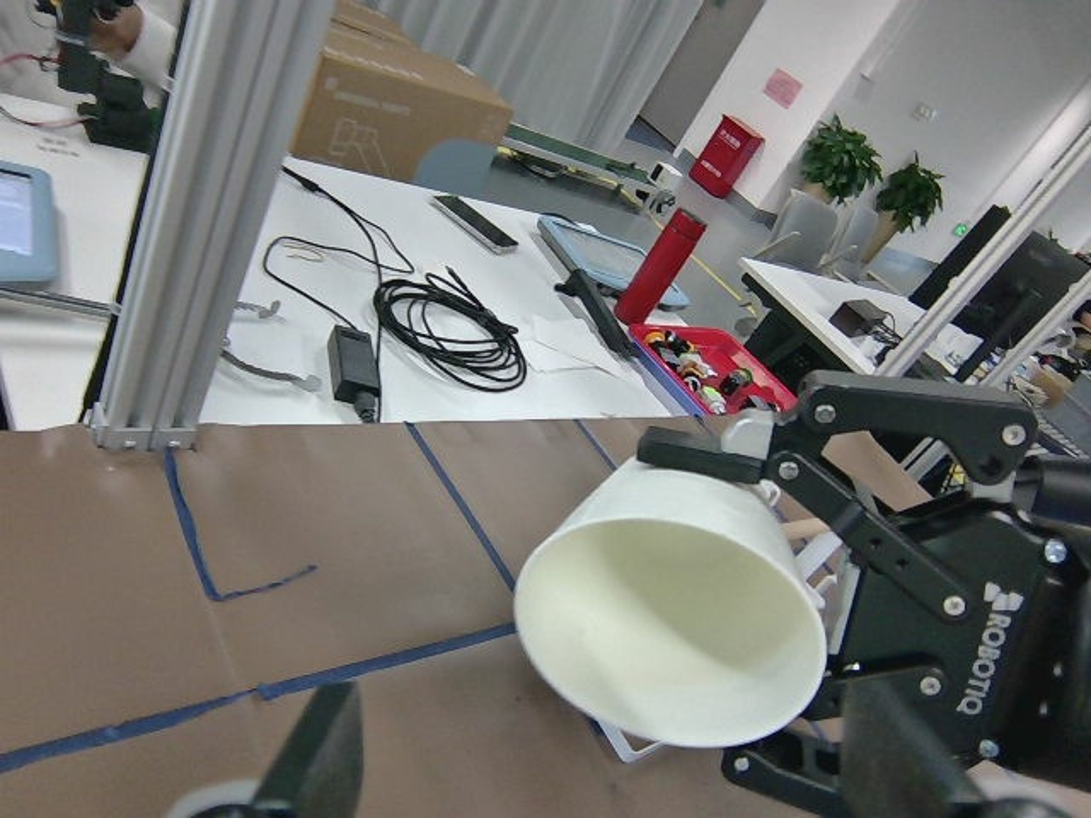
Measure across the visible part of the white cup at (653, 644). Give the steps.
Physical size ≈ 10.1 cm
Endpoints: (586, 711), (776, 522)
Apparent size = √((776 − 586)² + (711 − 522)²) = 268 px
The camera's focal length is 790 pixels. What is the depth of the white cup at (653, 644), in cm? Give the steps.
Depth = focal length × physical size ÷ apparent size = 790 × 10.1 ÷ 268 = 29.8 cm
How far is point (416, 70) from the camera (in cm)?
299.3
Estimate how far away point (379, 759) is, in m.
0.501
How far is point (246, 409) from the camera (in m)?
0.787
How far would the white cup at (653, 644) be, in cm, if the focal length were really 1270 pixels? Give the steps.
Depth = focal length × physical size ÷ apparent size = 1270 × 10.1 ÷ 268 = 47.9 cm
